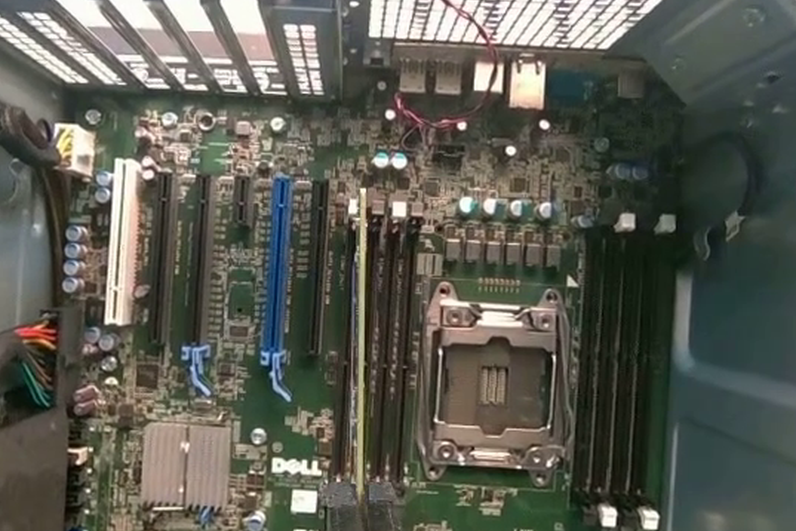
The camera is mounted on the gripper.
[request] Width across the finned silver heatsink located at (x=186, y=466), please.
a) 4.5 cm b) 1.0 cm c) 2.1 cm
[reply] a)
